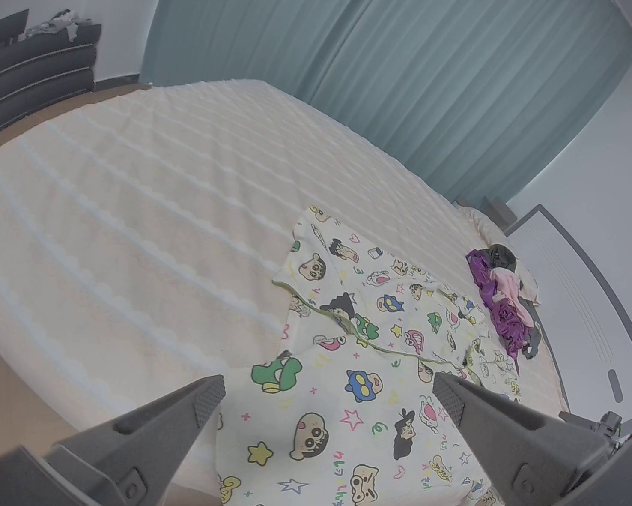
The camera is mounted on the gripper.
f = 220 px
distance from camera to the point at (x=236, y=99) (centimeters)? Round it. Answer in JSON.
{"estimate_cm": 71}
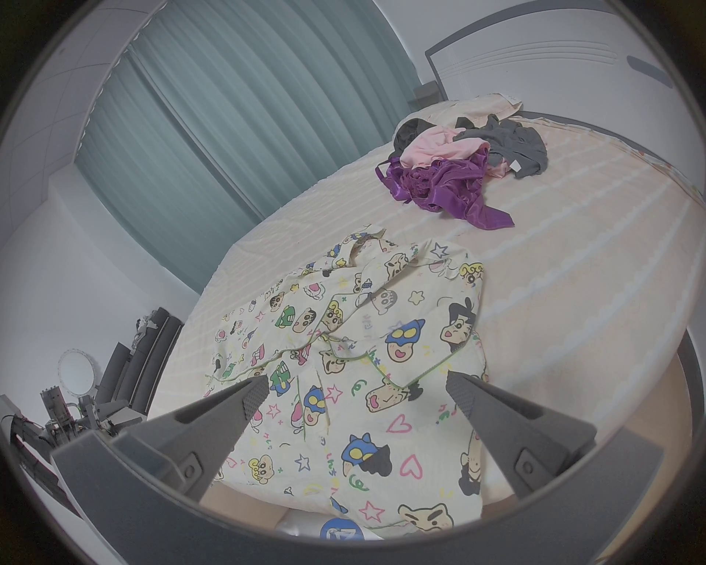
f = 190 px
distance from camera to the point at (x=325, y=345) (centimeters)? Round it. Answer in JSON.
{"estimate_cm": 27}
